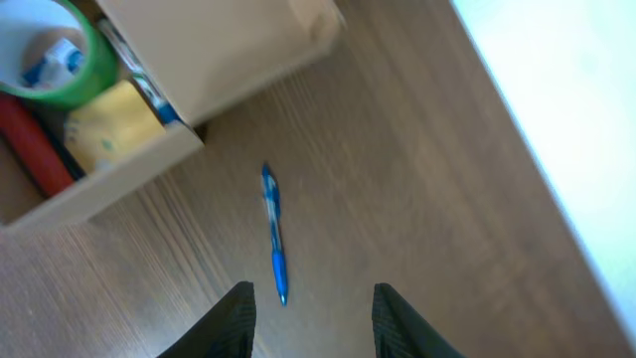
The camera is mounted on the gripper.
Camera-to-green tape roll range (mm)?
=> 280 mm
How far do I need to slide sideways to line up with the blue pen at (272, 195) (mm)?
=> left by 45 mm
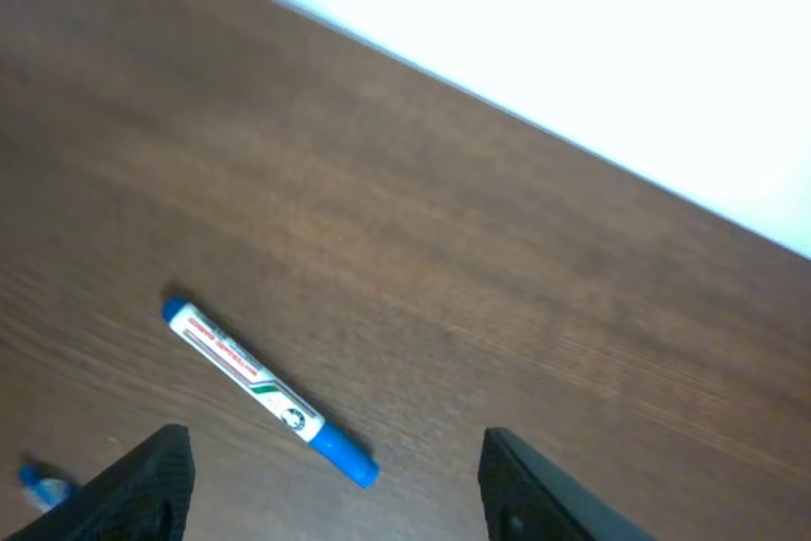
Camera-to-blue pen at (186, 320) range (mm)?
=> 248 mm
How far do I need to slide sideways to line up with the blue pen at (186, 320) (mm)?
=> left by 78 mm
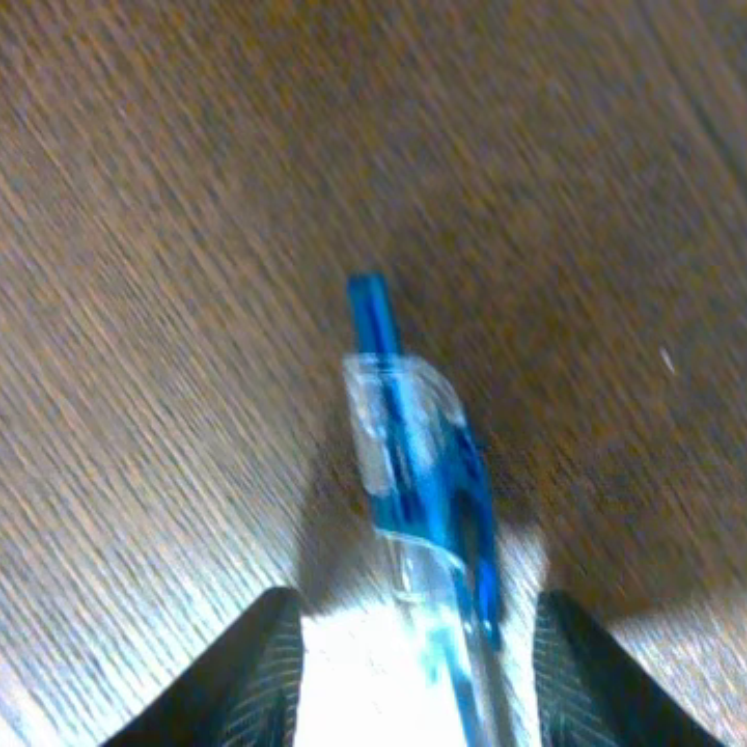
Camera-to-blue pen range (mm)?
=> 88 mm
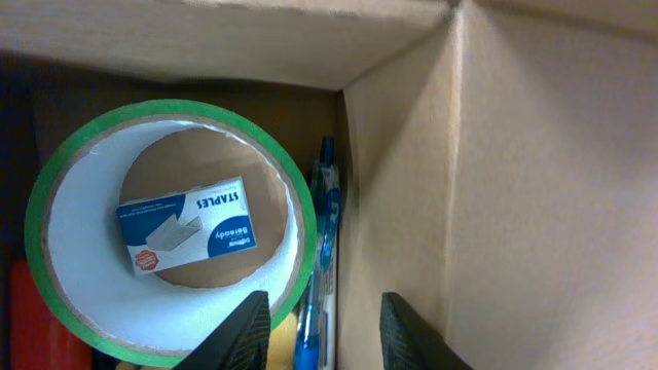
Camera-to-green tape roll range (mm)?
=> 102 mm
